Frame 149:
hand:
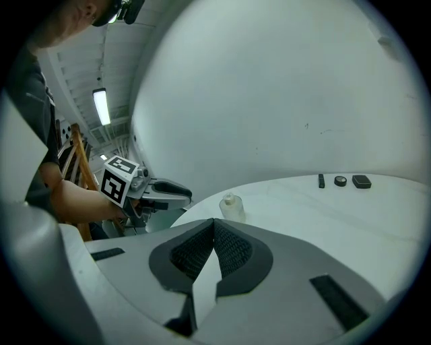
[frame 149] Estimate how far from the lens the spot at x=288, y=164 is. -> 0.420 metres
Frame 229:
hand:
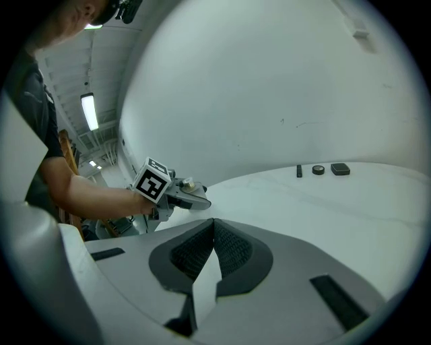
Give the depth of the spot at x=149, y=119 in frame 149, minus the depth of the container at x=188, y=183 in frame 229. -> 0.917 metres
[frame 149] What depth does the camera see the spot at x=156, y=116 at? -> 1.002 metres
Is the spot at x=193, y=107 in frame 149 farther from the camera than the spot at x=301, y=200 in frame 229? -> Yes
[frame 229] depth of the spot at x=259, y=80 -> 0.340 metres
